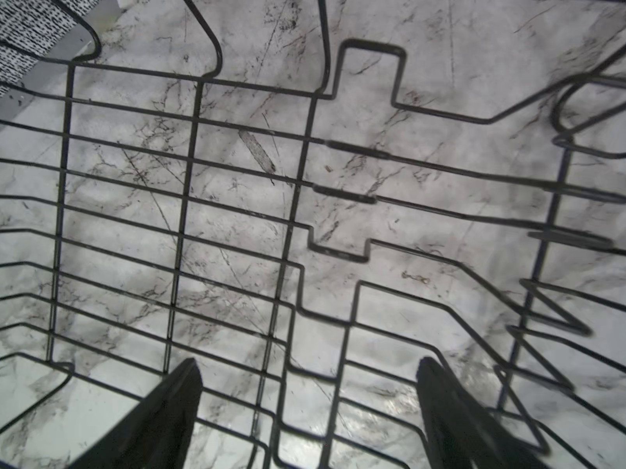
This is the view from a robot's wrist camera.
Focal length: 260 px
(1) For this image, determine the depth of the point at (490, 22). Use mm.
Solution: 162 mm
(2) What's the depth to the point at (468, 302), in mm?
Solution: 182 mm
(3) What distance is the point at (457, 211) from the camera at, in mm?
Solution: 177 mm
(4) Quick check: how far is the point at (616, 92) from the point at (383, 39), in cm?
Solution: 14.1 cm
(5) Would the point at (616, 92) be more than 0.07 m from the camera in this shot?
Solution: Yes
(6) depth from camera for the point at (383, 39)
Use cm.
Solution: 17.2 cm
